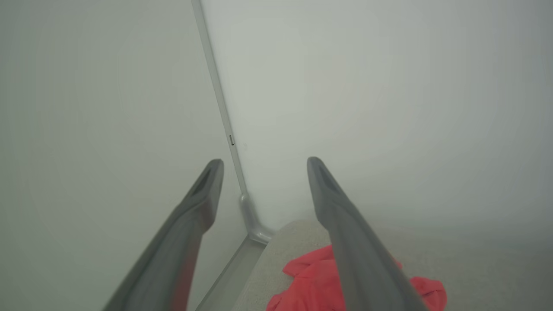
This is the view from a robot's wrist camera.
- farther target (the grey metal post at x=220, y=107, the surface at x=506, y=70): grey metal post at x=220, y=107
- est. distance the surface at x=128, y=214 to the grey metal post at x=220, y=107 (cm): 35.8
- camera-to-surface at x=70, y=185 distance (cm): 32.6
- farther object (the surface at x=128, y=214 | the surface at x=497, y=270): surface at x=128, y=214
